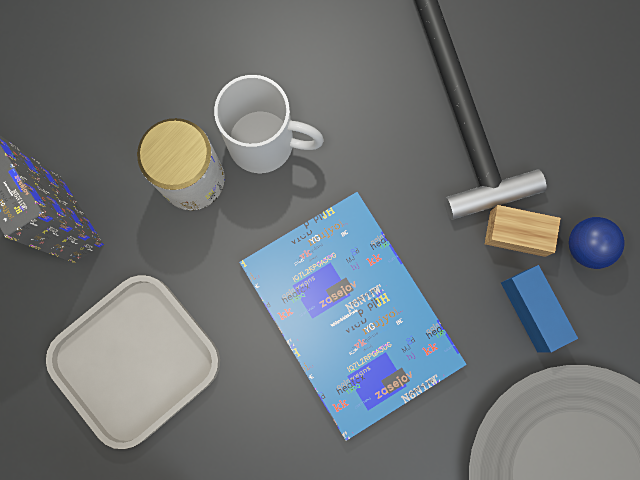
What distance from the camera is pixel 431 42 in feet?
2.680

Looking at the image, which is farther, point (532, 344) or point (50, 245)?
point (532, 344)

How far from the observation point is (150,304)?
2.563ft

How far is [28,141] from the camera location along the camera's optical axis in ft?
2.671

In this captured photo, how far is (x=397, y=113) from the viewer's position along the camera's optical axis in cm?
82.0

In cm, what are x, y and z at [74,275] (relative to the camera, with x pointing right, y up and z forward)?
(-27.6, -4.0, 78.9)

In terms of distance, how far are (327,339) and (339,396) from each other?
6.2 centimetres

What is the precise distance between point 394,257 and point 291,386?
0.181m

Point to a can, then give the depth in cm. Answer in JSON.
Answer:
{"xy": [181, 163], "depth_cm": 69.7}

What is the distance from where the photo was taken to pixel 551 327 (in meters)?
0.734

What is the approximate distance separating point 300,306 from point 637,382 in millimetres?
379

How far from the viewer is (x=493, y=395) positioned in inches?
30.28

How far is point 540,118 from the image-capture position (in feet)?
2.690

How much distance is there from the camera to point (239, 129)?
81.3 centimetres

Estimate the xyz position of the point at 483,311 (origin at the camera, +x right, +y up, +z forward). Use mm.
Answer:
(182, -80, 784)

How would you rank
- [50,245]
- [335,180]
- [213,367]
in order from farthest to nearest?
1. [335,180]
2. [213,367]
3. [50,245]

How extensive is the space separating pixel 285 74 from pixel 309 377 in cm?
35.2

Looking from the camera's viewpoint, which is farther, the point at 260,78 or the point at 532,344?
the point at 532,344

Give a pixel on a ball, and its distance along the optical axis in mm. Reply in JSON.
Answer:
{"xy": [596, 242], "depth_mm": 741}
